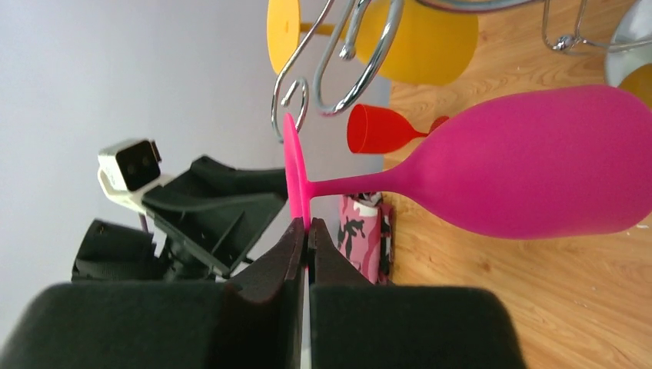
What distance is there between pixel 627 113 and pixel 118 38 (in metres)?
0.79

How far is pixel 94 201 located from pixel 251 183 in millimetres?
561

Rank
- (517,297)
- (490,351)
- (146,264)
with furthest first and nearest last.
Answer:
(517,297) → (146,264) → (490,351)

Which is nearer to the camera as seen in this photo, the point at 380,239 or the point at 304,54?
the point at 380,239

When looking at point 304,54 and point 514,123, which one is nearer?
point 514,123

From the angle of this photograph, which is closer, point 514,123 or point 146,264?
point 514,123

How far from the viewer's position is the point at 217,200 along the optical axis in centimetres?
26.6

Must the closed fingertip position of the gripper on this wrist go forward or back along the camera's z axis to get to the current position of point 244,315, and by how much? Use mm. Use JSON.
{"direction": "back", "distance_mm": 108}

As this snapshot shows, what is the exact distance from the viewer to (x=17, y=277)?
2.092 ft

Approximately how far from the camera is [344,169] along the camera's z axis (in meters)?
0.83

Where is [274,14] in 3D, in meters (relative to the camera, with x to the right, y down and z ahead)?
(-0.040, -0.138, 0.270)

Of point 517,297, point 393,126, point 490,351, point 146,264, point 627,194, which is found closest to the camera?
point 490,351

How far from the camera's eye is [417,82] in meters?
0.31

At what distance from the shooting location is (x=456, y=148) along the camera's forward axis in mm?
154

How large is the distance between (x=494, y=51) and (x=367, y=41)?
0.31 metres

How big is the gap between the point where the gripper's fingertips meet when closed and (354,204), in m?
0.61

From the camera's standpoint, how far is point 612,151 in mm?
136

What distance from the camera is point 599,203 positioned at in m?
0.14

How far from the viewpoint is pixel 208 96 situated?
719mm

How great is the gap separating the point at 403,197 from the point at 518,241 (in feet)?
0.95

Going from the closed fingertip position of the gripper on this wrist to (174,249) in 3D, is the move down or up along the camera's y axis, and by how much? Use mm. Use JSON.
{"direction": "down", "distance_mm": 43}

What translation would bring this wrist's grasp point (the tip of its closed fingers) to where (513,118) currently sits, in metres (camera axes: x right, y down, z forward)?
(0.093, -0.049, 0.002)

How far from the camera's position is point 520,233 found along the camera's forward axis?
0.16m

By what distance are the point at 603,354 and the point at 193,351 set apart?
0.44m

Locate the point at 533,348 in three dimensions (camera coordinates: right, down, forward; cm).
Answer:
(25.4, 20.0, 39.4)

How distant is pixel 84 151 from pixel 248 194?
57.0cm

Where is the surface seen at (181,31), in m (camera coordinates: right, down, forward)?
(-0.298, -0.317, 0.690)
